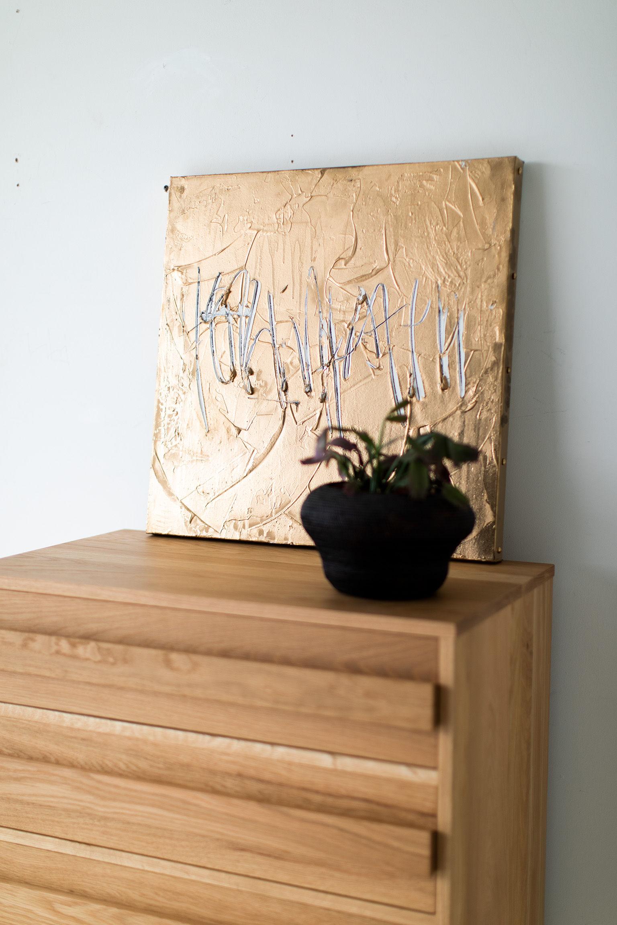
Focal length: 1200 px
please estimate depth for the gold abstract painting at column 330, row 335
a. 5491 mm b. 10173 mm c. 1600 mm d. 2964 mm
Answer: c
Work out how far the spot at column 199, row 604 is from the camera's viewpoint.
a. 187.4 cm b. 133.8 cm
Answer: b
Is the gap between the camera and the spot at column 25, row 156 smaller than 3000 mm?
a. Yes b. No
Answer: a
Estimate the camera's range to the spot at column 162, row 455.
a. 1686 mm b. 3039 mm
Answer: a
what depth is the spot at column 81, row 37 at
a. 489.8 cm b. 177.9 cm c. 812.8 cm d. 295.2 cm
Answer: b
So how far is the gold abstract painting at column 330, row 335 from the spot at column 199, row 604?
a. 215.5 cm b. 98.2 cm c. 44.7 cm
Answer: c
